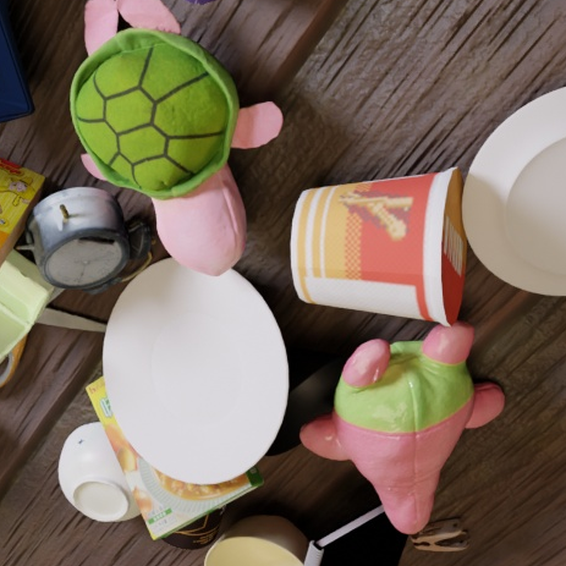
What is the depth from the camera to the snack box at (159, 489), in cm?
107.6
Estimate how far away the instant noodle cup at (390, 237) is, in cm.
91.0
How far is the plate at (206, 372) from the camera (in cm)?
102.3
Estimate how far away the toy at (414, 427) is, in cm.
102.7
